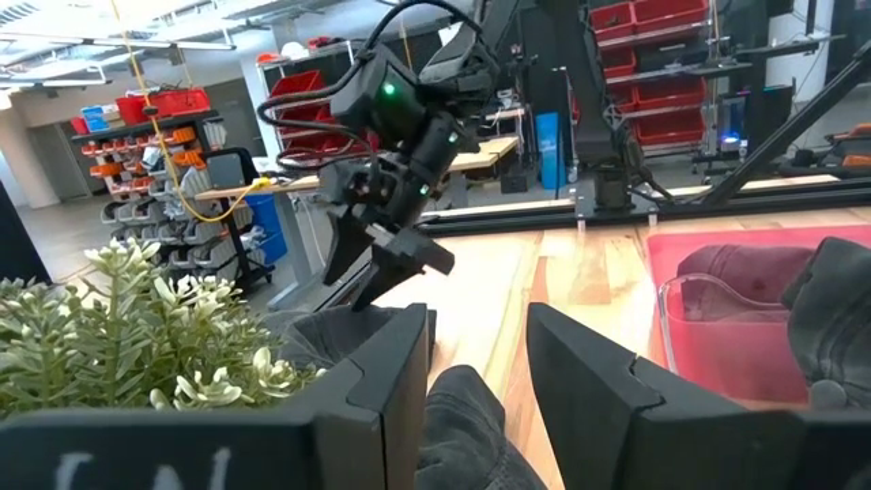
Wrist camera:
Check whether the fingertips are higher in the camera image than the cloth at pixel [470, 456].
Yes.

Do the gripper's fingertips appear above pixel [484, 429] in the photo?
Yes.

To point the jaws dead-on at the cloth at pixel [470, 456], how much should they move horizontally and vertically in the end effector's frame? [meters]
It's 0.009 m right and 0.158 m down in the gripper's frame.

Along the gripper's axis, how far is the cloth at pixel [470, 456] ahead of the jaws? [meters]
0.115 m more.

